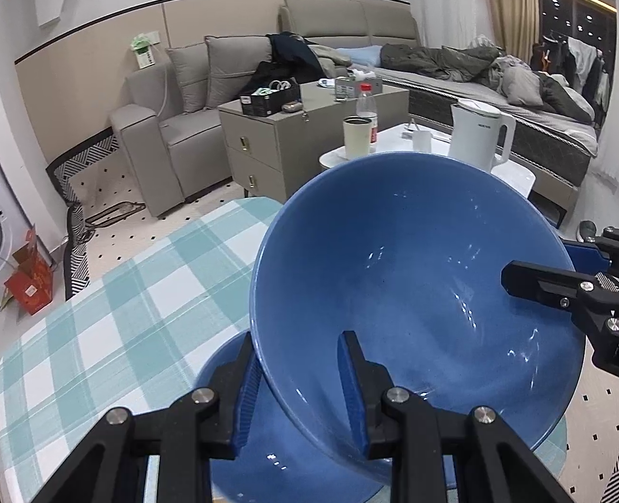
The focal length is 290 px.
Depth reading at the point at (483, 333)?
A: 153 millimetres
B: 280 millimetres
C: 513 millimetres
A
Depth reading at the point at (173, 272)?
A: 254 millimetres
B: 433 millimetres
B
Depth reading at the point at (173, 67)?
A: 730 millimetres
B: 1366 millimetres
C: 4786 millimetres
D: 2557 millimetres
B
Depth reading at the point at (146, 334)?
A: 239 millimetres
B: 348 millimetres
B
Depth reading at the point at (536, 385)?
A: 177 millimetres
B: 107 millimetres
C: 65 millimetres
B
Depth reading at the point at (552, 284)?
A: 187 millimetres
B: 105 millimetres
B
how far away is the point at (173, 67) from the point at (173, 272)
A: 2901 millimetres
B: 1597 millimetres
B
